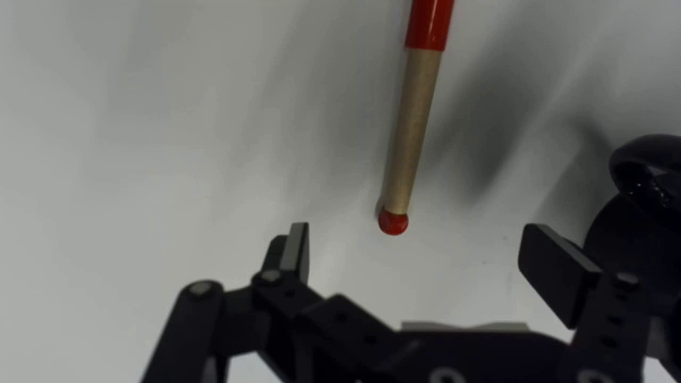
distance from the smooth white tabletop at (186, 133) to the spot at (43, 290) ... 4.9 in.
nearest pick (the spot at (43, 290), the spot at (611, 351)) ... The spot at (611, 351).
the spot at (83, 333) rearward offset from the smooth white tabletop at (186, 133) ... 1.4 in.
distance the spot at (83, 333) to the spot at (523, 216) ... 9.8 in.
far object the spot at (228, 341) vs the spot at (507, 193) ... The spot at (507, 193).
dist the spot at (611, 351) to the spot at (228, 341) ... 3.6 in.
